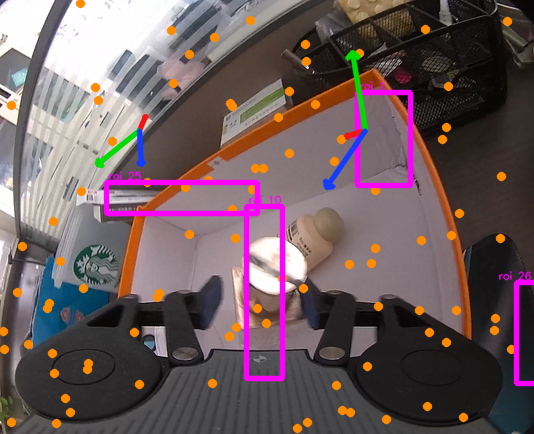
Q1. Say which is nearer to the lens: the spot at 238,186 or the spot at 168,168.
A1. the spot at 238,186

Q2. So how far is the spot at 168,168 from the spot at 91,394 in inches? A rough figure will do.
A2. ~15 in

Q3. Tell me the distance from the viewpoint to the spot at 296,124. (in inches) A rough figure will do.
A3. ~6 in

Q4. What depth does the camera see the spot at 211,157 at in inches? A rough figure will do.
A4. ~8 in

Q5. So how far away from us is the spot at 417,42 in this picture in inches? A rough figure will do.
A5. ~5 in

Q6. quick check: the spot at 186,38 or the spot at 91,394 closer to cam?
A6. the spot at 91,394

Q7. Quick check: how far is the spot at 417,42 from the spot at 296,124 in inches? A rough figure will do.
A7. ~5 in

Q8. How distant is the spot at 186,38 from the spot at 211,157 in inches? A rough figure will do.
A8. ~6 in

